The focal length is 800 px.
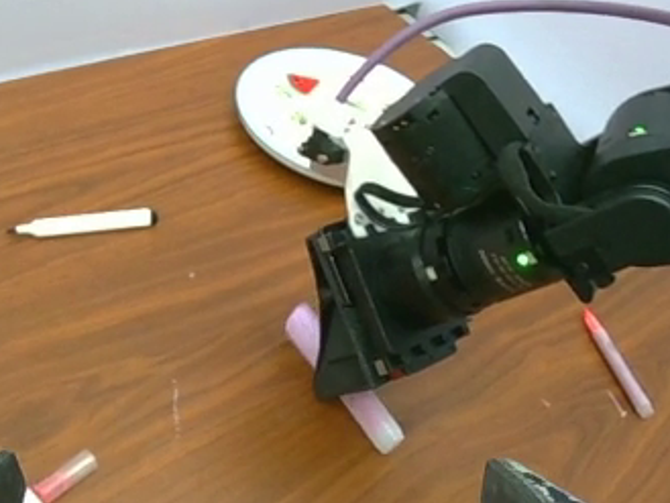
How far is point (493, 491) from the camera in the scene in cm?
13.8

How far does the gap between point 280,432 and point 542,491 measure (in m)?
0.408

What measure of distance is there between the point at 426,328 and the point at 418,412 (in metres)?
0.113

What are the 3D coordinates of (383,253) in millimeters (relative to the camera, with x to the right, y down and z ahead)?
(27, 2, 456)

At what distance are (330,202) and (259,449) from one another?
26.0cm

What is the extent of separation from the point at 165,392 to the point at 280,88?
0.372 meters

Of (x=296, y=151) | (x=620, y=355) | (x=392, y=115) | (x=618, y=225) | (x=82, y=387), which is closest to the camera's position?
(x=618, y=225)

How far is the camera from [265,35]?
0.862m

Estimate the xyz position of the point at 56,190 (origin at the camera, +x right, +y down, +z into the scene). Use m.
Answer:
(-0.219, -0.047, 0.620)

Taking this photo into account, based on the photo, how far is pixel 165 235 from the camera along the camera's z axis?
616 millimetres

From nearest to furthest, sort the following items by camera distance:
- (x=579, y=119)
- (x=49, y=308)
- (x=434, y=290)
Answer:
1. (x=434, y=290)
2. (x=49, y=308)
3. (x=579, y=119)

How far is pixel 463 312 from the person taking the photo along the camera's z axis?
0.440 m

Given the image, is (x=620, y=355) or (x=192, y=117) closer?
(x=620, y=355)

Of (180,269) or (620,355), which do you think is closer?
(180,269)

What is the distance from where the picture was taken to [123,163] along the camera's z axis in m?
0.662

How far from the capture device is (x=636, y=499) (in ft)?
1.807

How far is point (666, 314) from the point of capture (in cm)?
70.6

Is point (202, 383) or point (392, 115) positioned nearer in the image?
point (392, 115)

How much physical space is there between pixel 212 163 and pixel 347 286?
0.269 meters

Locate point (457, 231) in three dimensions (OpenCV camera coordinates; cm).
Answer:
(6.2, -0.9, 41.7)

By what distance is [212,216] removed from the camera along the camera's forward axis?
2.111 ft

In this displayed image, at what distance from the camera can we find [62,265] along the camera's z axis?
22.31 inches

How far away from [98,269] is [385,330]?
23.6 cm
